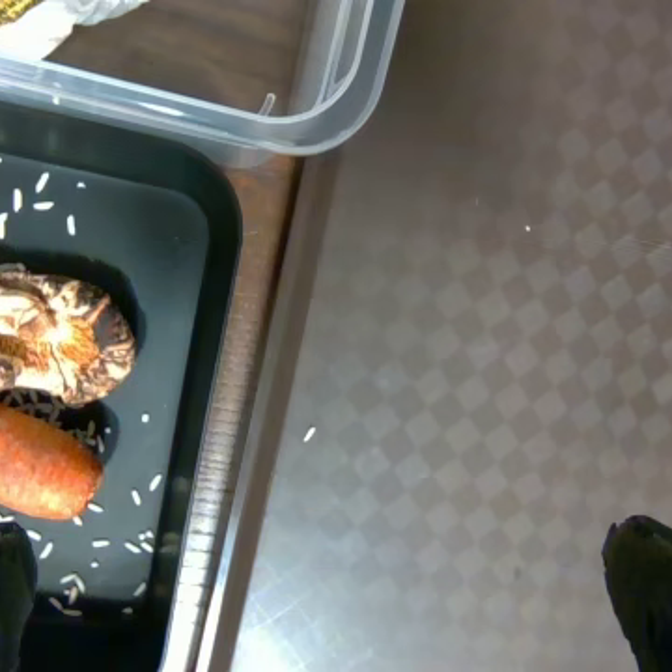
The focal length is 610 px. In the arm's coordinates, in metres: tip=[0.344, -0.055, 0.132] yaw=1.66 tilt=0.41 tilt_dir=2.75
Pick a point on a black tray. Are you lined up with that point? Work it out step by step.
Black tray: at (154, 245)
Where the gripper would land: (247, 392)
Offset right in the picture ≈ -0.034 m
Offset up in the picture ≈ 0.054 m
Picture right, in the arm's axes = (cos(yaw), sin(yaw)) = (cos(1.66), sin(1.66)) = (-0.089, 0.996)
Picture up, in the arm's axes = (-sin(yaw), cos(yaw)) = (-0.996, -0.089)
Move = offset right × picture right + offset up × picture up = -0.034 × (-0.089, 0.996) + 0.054 × (-0.996, -0.089) = (-0.051, -0.039) m
Goal = tip + move = (0.344, -0.055) + (-0.051, -0.039) = (0.293, -0.094) m
Length of the move = √((-0.051)² + (-0.039)²) = 0.064 m
Lined up (within 0.02 m)? 0.064 ≥ 0.02, so no
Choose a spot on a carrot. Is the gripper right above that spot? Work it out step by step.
Carrot: at (4, 450)
Where the gripper would land: (247, 392)
Offset right in the picture ≈ -0.078 m
Offset up in the picture ≈ -0.012 m
Picture right, in the arm's axes = (cos(yaw), sin(yaw)) = (cos(1.66), sin(1.66)) = (-0.089, 0.996)
Picture up, in the arm's axes = (-sin(yaw), cos(yaw)) = (-0.996, -0.089)
Move = offset right × picture right + offset up × picture up = -0.078 × (-0.089, 0.996) + (-0.012) × (-0.996, -0.089) = (0.019, -0.077) m
Goal = tip + move = (0.344, -0.055) + (0.019, -0.077) = (0.363, -0.132) m
Length of the move = √(0.019² + (-0.077)²) = 0.079 m
Lined up (within 0.02 m)? 0.079 ≥ 0.02, so no
